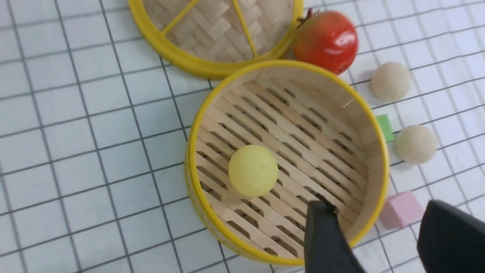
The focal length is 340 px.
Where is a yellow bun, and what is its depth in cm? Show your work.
Position in the image: (252, 171)
Edge pixels: (251, 198), (254, 145)
Size in the image = √((254 − 251)² + (198 − 145)²) = 53 px
Actual size ≈ 5.6 cm
Distance from the camera = focal length × actual size / size in the image = 340 × 5.6 / 53 = 35.9 cm
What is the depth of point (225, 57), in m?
0.418
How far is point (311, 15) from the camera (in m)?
0.424
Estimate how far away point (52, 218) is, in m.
0.361
